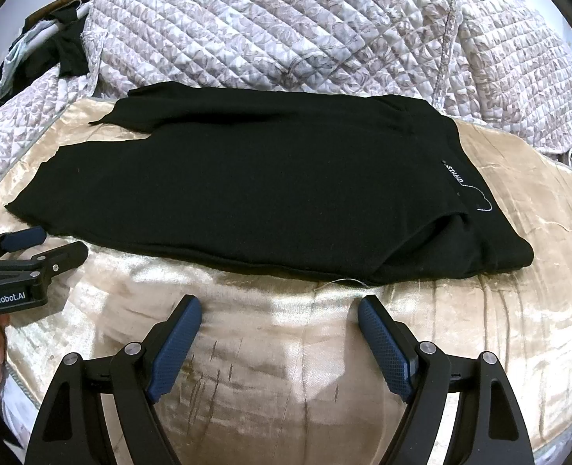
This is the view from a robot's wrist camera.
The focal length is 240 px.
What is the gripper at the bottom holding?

Nothing, its jaws are open

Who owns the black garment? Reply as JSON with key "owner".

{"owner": "can't tell from the photo"}

How far back from the lens is the spot @ (454, 175)?

7.2 in.

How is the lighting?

Bright and fairly even

